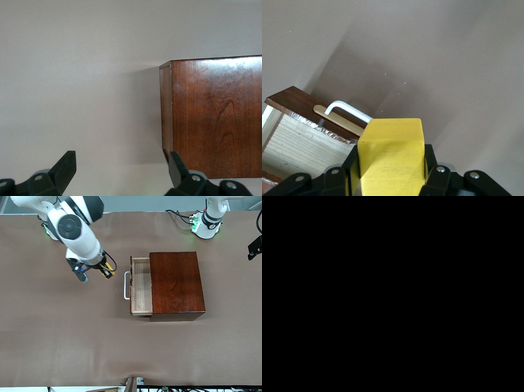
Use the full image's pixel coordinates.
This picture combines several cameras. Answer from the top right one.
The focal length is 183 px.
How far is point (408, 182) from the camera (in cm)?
14.0
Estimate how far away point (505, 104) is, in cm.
50.6
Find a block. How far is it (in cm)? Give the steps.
Position in the image: (391, 154)
Opposite edges: (359, 159), (424, 158)
Size in the image = sqrt((424 - 359)^2 + (159 - 158)^2) = 65 px
Real size: about 5.1 cm
Distance from the camera = focal length * real size / size in the image = 183 * 5.1 / 65 = 14.4 cm
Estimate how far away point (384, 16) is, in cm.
42.0
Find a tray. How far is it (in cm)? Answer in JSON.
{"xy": [299, 147], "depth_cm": 36.2}
